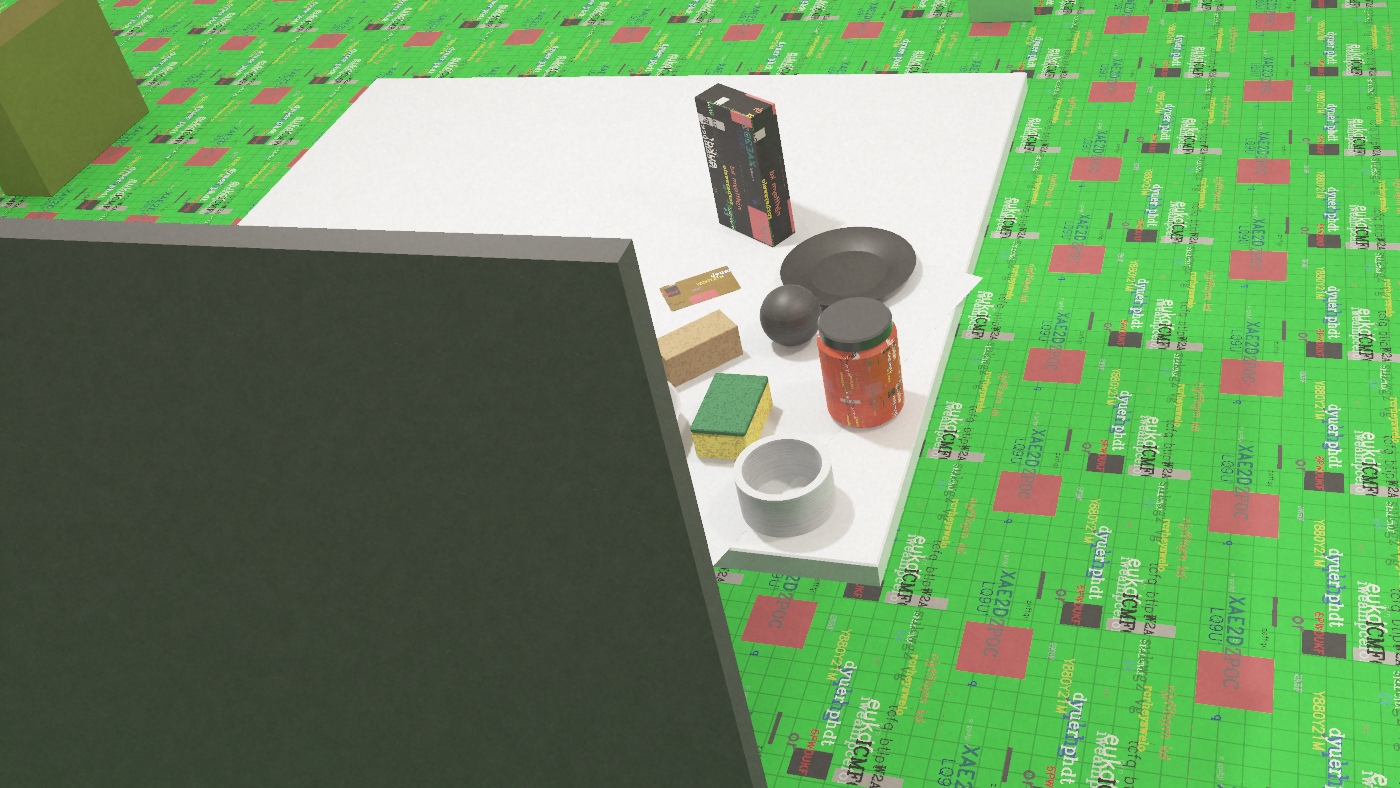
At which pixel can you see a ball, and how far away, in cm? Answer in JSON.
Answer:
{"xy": [790, 315], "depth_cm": 149.2}

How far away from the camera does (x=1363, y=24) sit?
10.590ft

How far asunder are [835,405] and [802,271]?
0.27 metres

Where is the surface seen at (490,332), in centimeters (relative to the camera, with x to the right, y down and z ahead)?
(-10.7, -3.1, 72.6)

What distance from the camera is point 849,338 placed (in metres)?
1.35

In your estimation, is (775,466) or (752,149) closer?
(775,466)

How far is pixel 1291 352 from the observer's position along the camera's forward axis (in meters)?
2.43

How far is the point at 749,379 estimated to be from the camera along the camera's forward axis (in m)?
1.45

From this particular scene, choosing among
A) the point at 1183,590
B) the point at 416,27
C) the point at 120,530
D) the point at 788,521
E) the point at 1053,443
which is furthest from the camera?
the point at 416,27

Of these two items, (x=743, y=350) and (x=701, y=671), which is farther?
(x=743, y=350)

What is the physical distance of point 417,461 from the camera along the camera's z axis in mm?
815

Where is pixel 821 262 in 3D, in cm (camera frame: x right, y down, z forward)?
(14.1, -15.2, 164.3)

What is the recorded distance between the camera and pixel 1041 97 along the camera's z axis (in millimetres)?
3232

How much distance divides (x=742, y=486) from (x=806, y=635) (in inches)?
34.63

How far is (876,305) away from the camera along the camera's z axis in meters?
1.38

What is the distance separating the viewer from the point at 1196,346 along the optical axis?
2.48m

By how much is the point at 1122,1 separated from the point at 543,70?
1.50 meters

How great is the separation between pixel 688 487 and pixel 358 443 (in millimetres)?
197

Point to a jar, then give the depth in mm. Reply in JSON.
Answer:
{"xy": [860, 362], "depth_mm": 1355}
